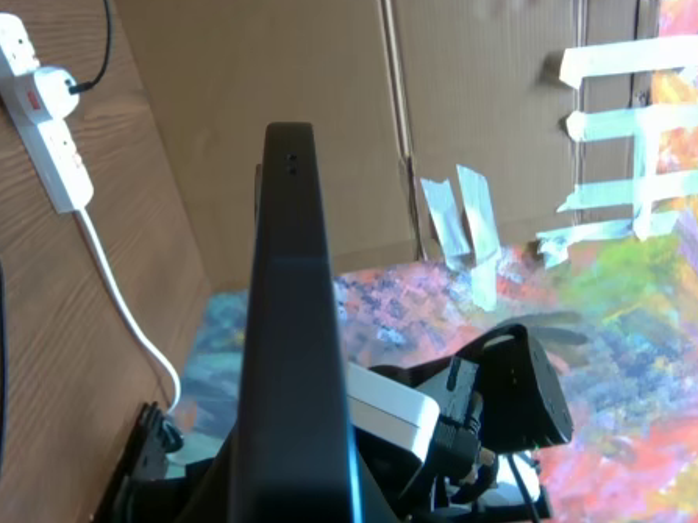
More than 100 cm between the camera and the spot at pixel (x=41, y=330)? Return a boolean.
=> false
What is the distance between the spot at pixel (x=205, y=220) and the spot at pixel (x=41, y=330), measured point to point? Use a full sentence.
=> distance from the spot at pixel (x=205, y=220) to the spot at pixel (x=41, y=330) is roughly 52.4 cm
what is distance of the spot at pixel (x=38, y=451) to the camera
Use a full sentence.
=> Looking through the camera, the spot at pixel (x=38, y=451) is about 44.7 cm away.
Compute the depth of the spot at pixel (x=205, y=220) in camera coordinates. Use a full sentence.
=> Looking through the camera, the spot at pixel (x=205, y=220) is about 98.1 cm away.
what is distance of the spot at pixel (x=163, y=370) to the camera
Use a full sentence.
=> Seen from the camera, the spot at pixel (x=163, y=370) lies at a depth of 74.3 cm.
